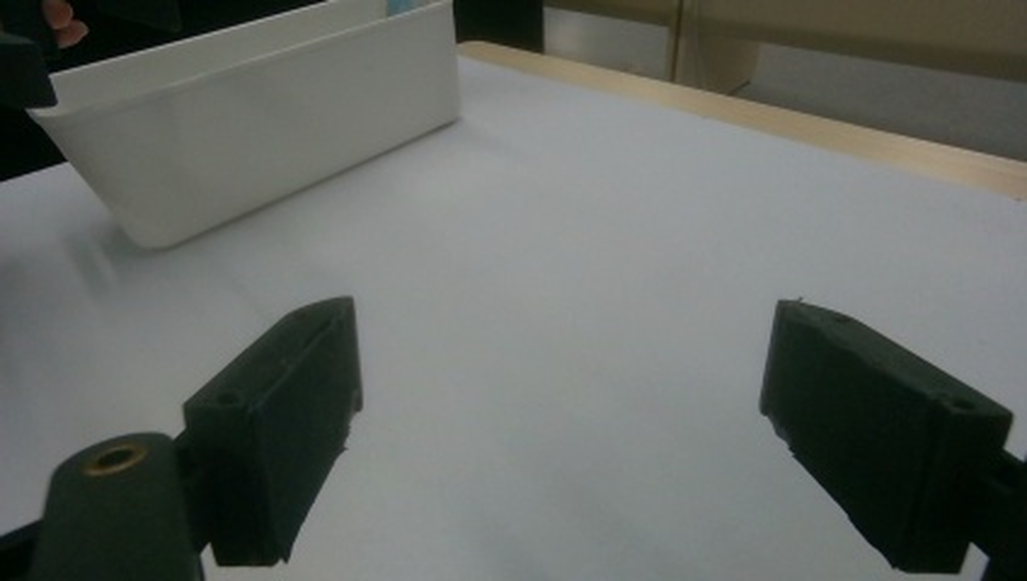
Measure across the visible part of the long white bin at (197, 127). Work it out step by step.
Actual size ≈ 25.6 cm
Edge pixels: (77, 169), (454, 69)
Size in pixels = √((454 − 77)² + (169 − 69)²) = 390 px
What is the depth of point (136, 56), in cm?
36.9
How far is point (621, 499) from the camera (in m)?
0.193
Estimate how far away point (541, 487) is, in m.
0.199
